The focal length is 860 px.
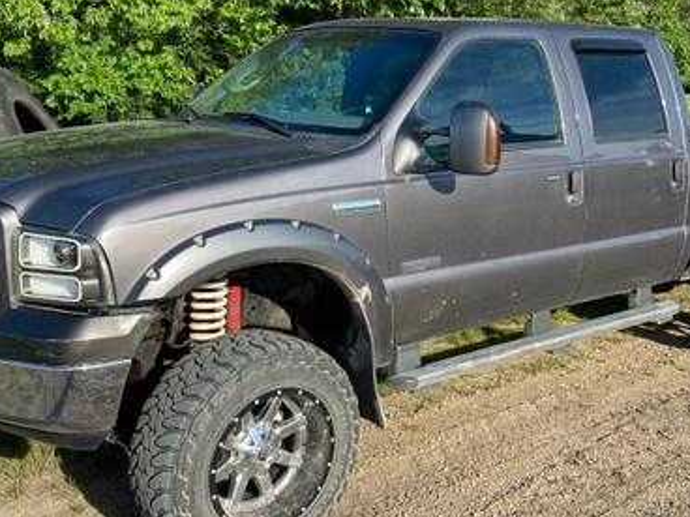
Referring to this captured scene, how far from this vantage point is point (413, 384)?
12.7 ft

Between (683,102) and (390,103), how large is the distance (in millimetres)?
2204

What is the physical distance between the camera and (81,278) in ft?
10.0

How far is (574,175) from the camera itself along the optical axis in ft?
14.2

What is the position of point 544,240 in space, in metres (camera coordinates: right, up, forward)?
(1.01, 0.09, 4.25)

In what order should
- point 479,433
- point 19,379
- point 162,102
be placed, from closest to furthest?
1. point 19,379
2. point 479,433
3. point 162,102

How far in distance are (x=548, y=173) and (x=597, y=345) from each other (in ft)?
7.38

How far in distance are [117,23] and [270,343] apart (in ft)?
21.0

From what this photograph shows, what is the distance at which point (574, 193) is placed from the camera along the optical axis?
4316mm

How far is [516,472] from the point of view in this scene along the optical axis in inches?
161

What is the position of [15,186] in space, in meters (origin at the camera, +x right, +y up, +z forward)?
(-1.19, 0.27, 3.25)

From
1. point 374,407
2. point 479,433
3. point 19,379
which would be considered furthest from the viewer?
point 479,433

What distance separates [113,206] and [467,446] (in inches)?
89.6

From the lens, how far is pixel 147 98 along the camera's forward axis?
9258 mm

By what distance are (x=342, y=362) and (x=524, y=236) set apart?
1.09 m

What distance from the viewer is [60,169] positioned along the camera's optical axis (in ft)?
11.0

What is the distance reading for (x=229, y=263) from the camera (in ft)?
10.7

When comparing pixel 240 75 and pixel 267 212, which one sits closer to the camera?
pixel 267 212

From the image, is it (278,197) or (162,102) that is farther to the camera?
(162,102)

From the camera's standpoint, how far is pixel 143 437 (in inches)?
129

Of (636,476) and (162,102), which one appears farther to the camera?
(162,102)

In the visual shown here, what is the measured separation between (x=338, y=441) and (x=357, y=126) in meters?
1.36

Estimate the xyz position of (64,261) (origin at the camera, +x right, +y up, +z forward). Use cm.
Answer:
(-96, -1, 307)
